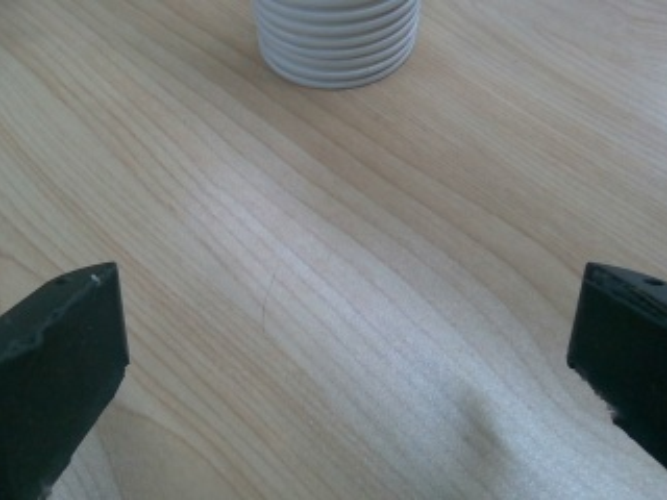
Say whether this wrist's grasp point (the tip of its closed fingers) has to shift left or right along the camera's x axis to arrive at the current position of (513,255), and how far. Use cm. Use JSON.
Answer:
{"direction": "right", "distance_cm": 5.7}

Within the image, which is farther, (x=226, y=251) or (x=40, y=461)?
(x=226, y=251)

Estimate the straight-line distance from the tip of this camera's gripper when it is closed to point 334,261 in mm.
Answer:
40

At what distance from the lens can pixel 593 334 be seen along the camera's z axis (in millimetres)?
85

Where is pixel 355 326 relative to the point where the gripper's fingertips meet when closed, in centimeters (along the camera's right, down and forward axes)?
(0.5, 1.7, 2.8)

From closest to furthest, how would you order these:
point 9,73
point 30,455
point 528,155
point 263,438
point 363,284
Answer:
1. point 30,455
2. point 263,438
3. point 363,284
4. point 528,155
5. point 9,73

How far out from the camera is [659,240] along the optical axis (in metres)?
0.154

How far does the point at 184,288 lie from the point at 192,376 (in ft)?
0.098

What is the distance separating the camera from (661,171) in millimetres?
168

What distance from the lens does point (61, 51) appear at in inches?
8.42

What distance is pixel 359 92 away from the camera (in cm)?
19.2

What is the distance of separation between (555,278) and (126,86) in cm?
19.1

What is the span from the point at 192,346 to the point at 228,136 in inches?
3.47

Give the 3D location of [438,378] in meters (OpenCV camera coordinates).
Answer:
(0.030, 0.037, 0.133)

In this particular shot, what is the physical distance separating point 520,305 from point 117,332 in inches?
4.55

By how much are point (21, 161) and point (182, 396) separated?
12.5 cm

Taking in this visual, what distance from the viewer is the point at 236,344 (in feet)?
0.454

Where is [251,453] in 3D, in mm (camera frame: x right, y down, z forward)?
(-23, 56, 123)

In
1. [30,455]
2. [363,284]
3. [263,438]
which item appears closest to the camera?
[30,455]

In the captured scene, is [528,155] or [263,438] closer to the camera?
[263,438]

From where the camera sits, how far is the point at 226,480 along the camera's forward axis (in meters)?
0.120

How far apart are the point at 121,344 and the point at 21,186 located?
0.424ft

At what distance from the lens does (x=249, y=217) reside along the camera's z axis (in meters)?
0.162

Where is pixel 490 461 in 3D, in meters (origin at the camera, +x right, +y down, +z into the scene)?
(0.041, 0.056, 0.122)

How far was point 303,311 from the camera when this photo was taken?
14.4cm

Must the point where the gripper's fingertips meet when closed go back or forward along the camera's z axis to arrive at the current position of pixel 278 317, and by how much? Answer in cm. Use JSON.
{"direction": "forward", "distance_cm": 3.0}
